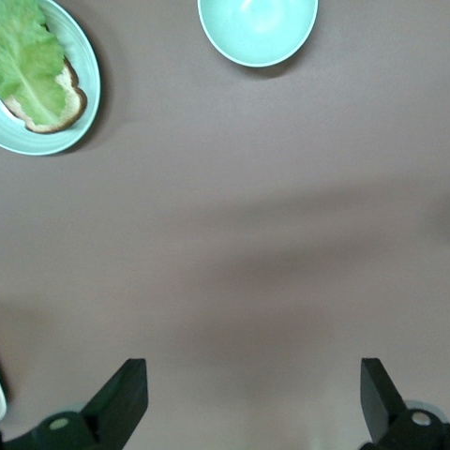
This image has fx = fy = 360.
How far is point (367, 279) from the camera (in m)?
0.544
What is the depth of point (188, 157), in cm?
50.3
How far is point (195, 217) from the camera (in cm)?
52.6
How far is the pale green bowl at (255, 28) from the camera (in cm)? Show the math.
Real size: about 12.1 cm
Edge pixels: (205, 34), (309, 34)
Size in pixels = 309 - 205 = 104 px
Depth = focal length * real size / size in pixels = 360 * 12.1 / 104 = 41.9 cm
